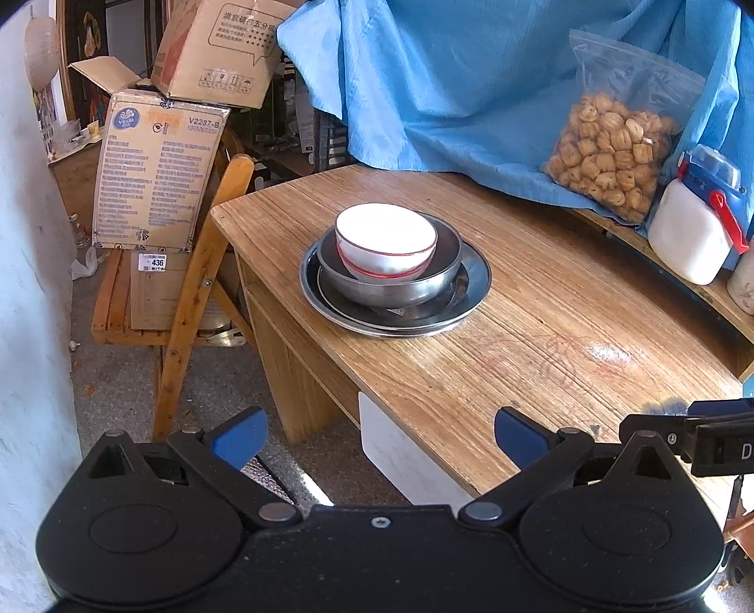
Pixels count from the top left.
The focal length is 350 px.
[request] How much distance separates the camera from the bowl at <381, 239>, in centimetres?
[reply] 27.4 centimetres
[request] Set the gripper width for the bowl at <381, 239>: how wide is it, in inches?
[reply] 3.2 inches
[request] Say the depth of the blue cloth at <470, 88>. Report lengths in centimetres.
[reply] 46.1 centimetres
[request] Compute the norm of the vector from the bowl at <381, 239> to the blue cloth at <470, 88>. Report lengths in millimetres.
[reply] 392 millimetres
